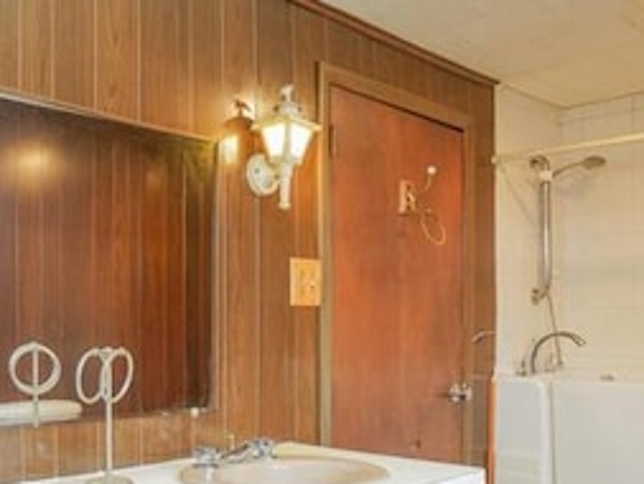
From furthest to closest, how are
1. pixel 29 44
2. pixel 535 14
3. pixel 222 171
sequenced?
pixel 535 14, pixel 222 171, pixel 29 44

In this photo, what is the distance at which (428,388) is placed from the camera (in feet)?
9.76

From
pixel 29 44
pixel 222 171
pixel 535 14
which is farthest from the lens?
pixel 535 14

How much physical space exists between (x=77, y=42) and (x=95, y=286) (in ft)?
1.95

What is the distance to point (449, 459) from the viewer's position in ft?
10.0

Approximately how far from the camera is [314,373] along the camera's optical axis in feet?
7.99

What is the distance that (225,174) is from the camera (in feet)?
7.23

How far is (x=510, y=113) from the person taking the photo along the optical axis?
12.1ft

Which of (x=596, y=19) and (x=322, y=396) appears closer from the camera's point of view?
(x=322, y=396)

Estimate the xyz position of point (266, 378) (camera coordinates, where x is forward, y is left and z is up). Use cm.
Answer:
(226, 18, -42)

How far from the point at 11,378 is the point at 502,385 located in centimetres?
226

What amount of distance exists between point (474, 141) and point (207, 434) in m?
1.89

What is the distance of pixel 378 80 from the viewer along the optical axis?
9.36 ft

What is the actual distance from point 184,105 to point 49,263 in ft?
2.01

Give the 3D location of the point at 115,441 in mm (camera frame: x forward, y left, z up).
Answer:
(1819, 523, -504)

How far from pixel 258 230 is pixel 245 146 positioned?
0.25 m

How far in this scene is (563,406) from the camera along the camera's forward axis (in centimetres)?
319

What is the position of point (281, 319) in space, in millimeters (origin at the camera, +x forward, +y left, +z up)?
(2334, 134, -246)

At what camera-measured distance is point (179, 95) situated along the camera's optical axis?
2.11m

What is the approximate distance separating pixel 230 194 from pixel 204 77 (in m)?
0.33

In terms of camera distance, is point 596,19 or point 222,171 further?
point 596,19

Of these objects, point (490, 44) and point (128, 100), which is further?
point (490, 44)

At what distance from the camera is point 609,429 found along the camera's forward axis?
3.07 m
